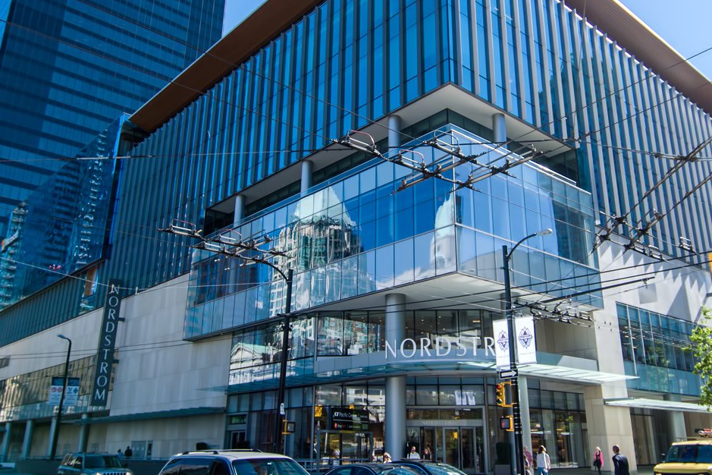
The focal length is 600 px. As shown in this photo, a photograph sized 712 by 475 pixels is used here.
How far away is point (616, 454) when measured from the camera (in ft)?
54.6

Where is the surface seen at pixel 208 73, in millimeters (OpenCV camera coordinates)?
(-12451, -13988, 51721)

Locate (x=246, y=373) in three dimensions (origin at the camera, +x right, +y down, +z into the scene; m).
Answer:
(-7.11, 8.89, 40.46)

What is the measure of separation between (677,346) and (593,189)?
14104mm

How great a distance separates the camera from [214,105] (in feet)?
165

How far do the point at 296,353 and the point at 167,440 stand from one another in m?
17.6

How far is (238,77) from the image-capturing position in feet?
158

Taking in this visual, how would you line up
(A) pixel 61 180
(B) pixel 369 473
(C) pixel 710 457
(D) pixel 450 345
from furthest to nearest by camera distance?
(A) pixel 61 180, (D) pixel 450 345, (C) pixel 710 457, (B) pixel 369 473

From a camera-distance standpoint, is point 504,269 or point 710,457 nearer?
point 710,457

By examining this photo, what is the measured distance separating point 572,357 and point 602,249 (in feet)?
27.6

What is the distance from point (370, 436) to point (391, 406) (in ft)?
10.2

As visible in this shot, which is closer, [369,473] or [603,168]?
[369,473]

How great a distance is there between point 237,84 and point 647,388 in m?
37.3

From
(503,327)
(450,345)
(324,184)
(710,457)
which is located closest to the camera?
(710,457)

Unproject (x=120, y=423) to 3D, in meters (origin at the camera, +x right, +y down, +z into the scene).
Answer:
(-19.81, 15.64, 53.21)

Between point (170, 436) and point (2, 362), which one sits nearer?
point (170, 436)

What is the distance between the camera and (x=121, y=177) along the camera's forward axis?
63173 millimetres

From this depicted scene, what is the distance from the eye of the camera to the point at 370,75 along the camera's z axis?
3485 centimetres

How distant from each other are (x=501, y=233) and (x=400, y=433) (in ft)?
36.9

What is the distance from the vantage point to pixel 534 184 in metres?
33.4

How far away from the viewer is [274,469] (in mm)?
11714

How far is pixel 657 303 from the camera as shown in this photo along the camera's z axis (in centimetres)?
4145

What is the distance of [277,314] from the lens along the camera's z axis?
37346 mm
